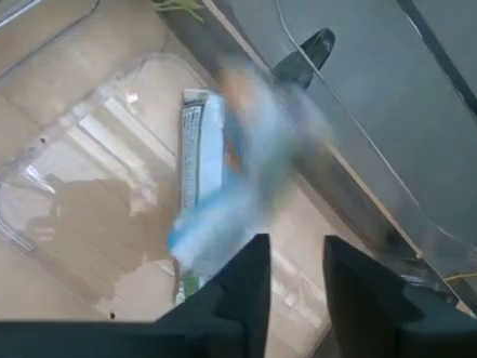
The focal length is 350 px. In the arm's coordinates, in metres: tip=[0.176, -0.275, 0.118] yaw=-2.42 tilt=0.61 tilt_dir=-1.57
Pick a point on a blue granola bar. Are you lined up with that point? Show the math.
Blue granola bar: at (211, 224)
Spot straight below the gripper: (204, 241)
Offset right in the image ≈ 0.003 m
Offset up in the image ≈ 0.009 m
Image right, in the arm's axes = (cos(yaw), sin(yaw)) = (cos(-2.42), sin(-2.42)) = (-0.751, -0.661)
Image up, in the arm's axes = (-sin(yaw), cos(yaw)) = (0.661, -0.751)
Move = offset right × image right + offset up × image up = 0.003 × (-0.751, -0.661) + 0.009 × (0.661, -0.751) = (0.004, -0.009) m
Goal = tip + move = (0.176, -0.275) + (0.004, -0.009) = (0.180, -0.284) m
Length of the move = √(0.004² + (-0.009)²) = 0.010 m
Lined up (within 0.02 m)? 0.010 < 0.02, so yes
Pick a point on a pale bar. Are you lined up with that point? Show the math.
Pale bar: at (194, 151)
Spot straight below the gripper: (204, 241)
Offset right in the image ≈ -0.008 m
Offset up in the image ≈ 0.052 m
Image right, in the arm's axes = (cos(yaw), sin(yaw)) = (cos(-2.42), sin(-2.42)) = (-0.751, -0.661)
Image up, in the arm's axes = (-sin(yaw), cos(yaw)) = (0.661, -0.751)
Move = offset right × image right + offset up × image up = -0.008 × (-0.751, -0.661) + 0.052 × (0.661, -0.751) = (0.040, -0.034) m
Goal = tip + move = (0.176, -0.275) + (0.040, -0.034) = (0.216, -0.309) m
Length of the move = √(0.040² + (-0.034)²) = 0.052 m
Lined up (within 0.02 m)? 0.052 ≥ 0.02, so no
